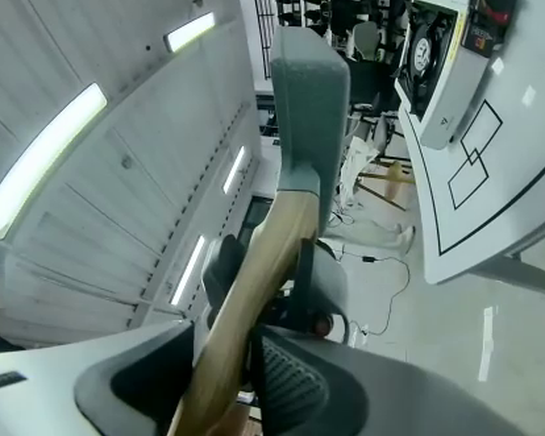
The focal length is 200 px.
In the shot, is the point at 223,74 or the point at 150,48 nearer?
the point at 150,48

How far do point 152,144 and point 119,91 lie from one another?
29.01 inches

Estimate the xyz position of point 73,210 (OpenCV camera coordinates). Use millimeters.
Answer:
(-1719, -87, 1180)

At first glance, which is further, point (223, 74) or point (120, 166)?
point (223, 74)

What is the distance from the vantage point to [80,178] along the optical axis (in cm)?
120.8

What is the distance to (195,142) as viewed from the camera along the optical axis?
9.565 ft

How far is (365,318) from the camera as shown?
6.794 feet

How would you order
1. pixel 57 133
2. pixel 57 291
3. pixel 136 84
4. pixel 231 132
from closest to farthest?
pixel 57 133
pixel 57 291
pixel 136 84
pixel 231 132

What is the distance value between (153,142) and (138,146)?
245 mm

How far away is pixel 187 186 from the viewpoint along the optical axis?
295.9 cm

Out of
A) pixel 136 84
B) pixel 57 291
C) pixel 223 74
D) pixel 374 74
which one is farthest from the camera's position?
pixel 223 74

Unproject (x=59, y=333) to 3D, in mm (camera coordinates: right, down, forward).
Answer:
(-2000, 1165, 1041)

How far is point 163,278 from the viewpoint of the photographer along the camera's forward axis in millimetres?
2438

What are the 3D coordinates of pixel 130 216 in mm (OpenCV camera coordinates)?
(-1623, -26, 1907)

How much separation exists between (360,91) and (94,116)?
240.3 cm

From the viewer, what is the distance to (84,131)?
1075 millimetres

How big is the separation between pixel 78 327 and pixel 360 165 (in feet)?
10.27

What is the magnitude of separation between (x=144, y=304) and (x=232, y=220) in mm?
2615

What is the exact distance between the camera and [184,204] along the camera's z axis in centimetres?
298.4

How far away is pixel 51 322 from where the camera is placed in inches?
38.31

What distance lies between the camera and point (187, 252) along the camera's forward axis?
311.3 cm

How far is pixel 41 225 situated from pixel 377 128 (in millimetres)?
3246
